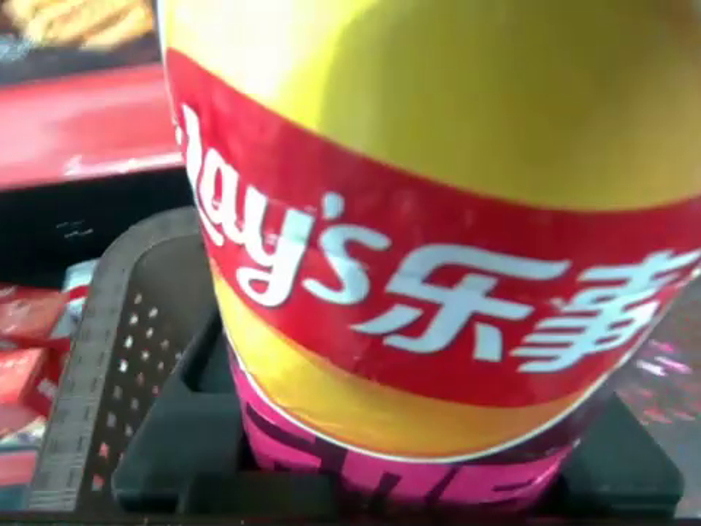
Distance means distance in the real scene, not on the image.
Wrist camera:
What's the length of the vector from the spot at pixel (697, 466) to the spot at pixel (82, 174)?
32.3 centimetres.
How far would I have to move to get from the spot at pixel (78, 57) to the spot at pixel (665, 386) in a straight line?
31.8 centimetres.
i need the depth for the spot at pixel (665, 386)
24.9 centimetres.
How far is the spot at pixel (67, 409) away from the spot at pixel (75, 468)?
2.4 centimetres.
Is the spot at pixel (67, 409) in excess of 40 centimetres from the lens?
Nope.
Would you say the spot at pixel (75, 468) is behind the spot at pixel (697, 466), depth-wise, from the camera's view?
Nope.
